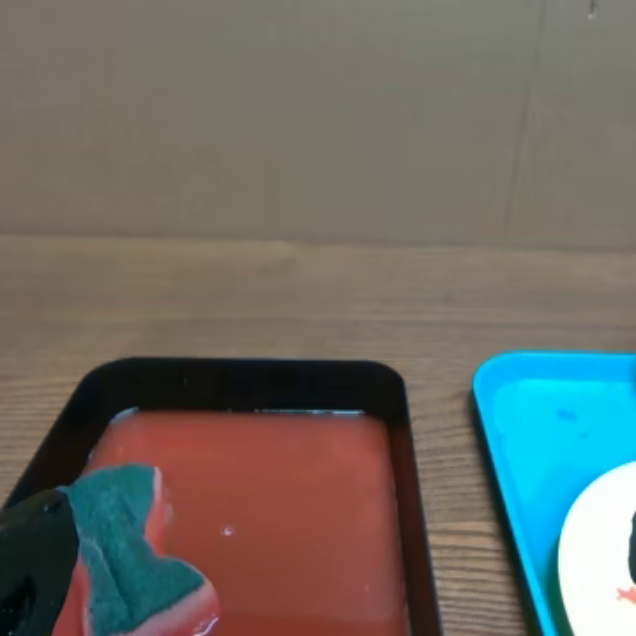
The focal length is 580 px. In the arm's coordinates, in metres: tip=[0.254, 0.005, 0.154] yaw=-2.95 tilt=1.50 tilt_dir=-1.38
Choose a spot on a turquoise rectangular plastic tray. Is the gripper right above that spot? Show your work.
Turquoise rectangular plastic tray: pixel (578, 416)
Spot straight below the gripper: below the picture
Gap right in the picture ≈ 0.152 m
Gap up in the picture ≈ 0.225 m
Picture right, in the arm's axes = (cos(yaw), sin(yaw)) = (cos(-2.95), sin(-2.95)) = (-0.982, -0.190)
Picture up, in the arm's axes = (-sin(yaw), cos(yaw)) = (0.190, -0.982)
Move = gap right × picture right + gap up × picture up = 0.152 × (-0.982, -0.190) + 0.225 × (0.190, -0.982) = (-0.107, -0.250) m
Target = tip + move = (0.254, 0.005) + (-0.107, -0.250) = (0.147, -0.245) m
Distance to move = √((-0.107)² + (-0.250)²) = 0.272 m
Lined up (within 0.02 m)? 0.272 ≥ 0.02, so no
